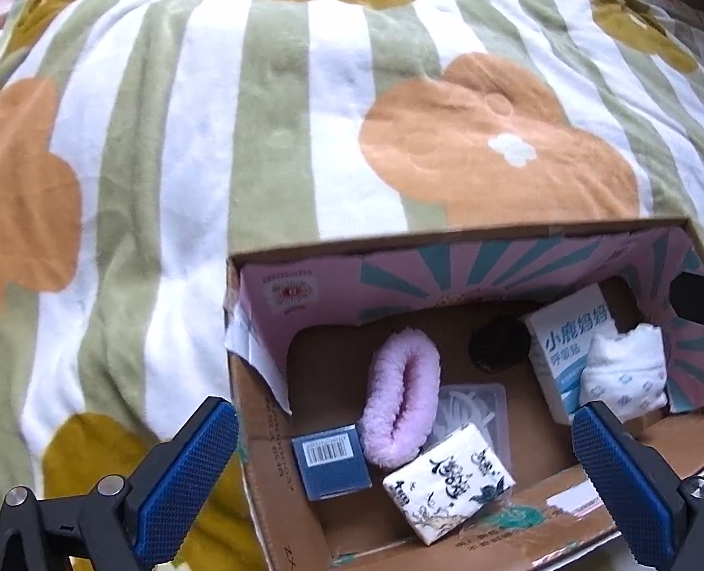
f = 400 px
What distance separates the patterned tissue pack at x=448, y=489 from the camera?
~19.1 centimeters.
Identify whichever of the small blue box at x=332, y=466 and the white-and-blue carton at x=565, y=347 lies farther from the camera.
The white-and-blue carton.
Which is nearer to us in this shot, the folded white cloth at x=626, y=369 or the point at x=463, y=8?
The folded white cloth at x=626, y=369.
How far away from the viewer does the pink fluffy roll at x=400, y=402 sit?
~21.9 centimeters.
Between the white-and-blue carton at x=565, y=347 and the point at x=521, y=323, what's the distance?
~3.5 centimeters.
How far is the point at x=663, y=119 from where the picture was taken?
~40.0 centimeters.
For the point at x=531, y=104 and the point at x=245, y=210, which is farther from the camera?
The point at x=531, y=104.
